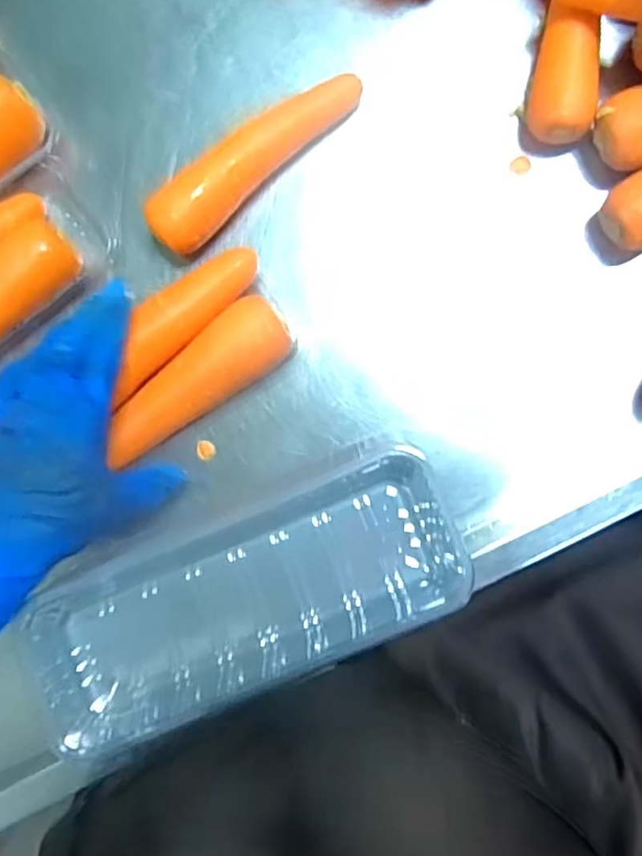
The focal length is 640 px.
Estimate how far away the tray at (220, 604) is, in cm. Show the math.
Endpoints: (37, 685), (444, 508)
Actual size ≈ 24.6 cm
Size in the image = √((444 - 37)² + (685 - 508)²) = 444 px
Distance from the camera = focal length · actual size / size in the image = 640 · 24.6 / 444 = 35.5 cm
